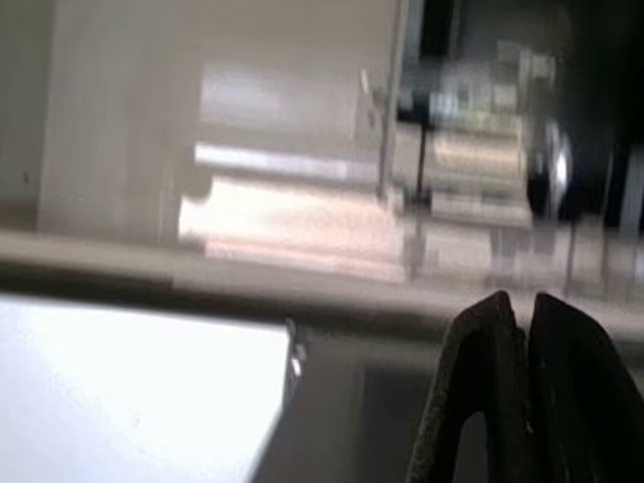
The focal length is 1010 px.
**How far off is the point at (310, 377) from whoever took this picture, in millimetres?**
725 millimetres

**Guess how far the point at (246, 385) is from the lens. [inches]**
28.6 inches

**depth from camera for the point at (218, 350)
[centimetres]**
73.2 centimetres

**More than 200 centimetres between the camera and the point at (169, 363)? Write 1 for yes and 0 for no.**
0

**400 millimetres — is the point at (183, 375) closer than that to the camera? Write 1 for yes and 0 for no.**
0

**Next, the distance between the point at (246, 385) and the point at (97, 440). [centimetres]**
11.2 centimetres

